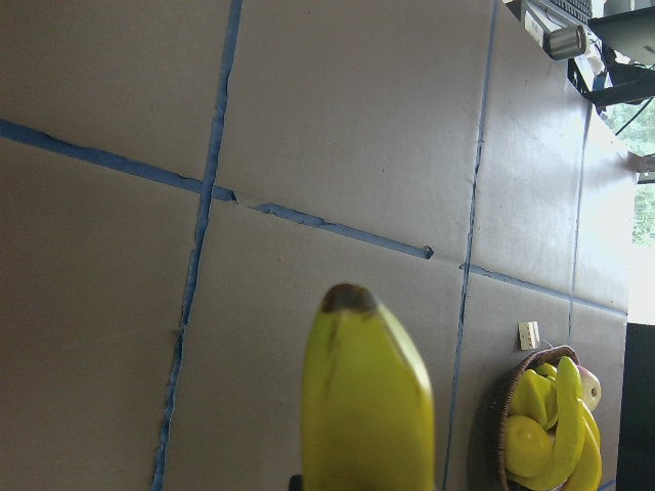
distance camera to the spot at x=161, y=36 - 0.335 m
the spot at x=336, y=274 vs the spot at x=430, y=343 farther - the spot at x=430, y=343
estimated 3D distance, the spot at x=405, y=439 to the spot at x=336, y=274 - 0.337 m
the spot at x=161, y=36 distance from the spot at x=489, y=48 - 0.497 m
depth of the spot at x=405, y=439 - 0.124 m
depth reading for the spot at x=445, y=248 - 0.597 m
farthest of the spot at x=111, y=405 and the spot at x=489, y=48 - the spot at x=489, y=48
